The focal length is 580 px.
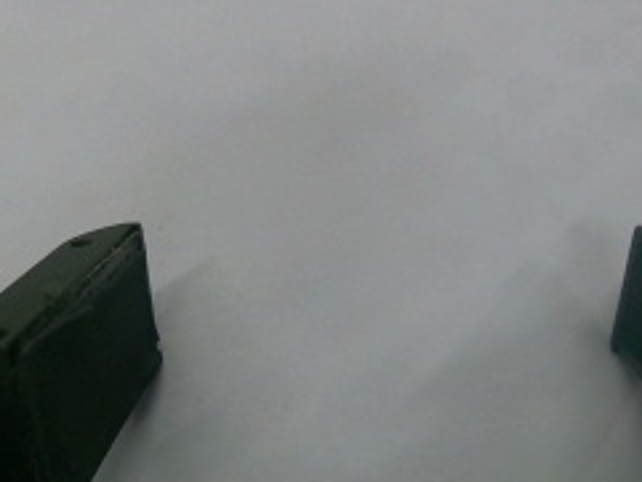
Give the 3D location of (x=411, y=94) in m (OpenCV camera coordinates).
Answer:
(0.020, -0.032, 0.127)

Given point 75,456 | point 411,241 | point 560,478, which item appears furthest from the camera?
point 411,241

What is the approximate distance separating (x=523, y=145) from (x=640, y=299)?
0.047 metres

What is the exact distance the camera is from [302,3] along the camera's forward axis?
13.8cm

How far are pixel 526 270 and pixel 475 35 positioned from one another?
59mm

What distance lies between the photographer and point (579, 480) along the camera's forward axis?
9.1 cm

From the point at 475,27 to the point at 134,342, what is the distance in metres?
0.103

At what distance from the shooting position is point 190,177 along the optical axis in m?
0.118

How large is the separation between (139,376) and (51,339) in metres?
0.025

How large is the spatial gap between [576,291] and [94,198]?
0.310 feet

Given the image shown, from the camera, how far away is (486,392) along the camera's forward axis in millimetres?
98

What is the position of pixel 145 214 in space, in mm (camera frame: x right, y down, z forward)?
(-34, -5, 114)

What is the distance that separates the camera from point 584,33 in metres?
0.134

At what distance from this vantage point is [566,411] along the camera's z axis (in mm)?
96

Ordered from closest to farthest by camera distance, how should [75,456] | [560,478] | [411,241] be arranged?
[75,456]
[560,478]
[411,241]

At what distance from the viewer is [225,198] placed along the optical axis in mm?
116

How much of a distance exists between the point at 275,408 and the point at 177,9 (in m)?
0.096

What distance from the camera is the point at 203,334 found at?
4.08 inches

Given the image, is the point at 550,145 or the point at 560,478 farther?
the point at 550,145

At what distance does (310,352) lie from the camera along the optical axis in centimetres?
10.2

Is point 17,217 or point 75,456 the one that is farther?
point 17,217

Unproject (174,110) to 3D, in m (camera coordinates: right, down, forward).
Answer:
(-0.031, -0.028, 0.125)

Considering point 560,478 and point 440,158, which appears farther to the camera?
point 440,158
